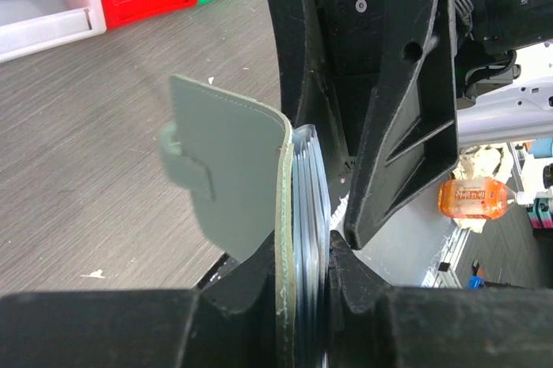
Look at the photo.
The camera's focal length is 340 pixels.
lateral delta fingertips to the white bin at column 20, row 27 left: 24.8 centimeters
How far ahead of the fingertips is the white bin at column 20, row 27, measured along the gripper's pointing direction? about 21.7 centimeters
